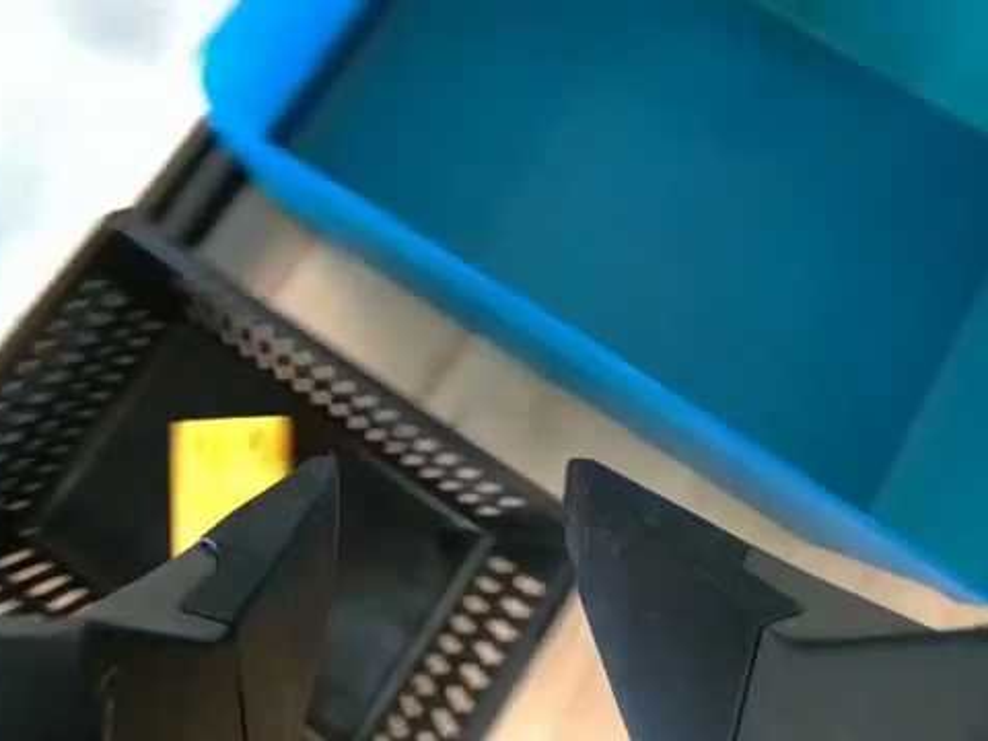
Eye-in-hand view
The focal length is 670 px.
The black bin @ [48, 474] is to the right of the end effector, true? no
Along the line the hand is pointing, how far ahead of the fingertips does the black bin @ [48, 474] lie in m? 0.086 meters more.
What is the depth gap between the gripper fingertips and the blue bin @ [667, 227], along the approach direction only in m? Roughly 0.144 meters.
Find the left/right offset of the blue bin @ [667, 227] relative to the tips of the gripper. (in m) My estimate is 0.084 meters to the right.
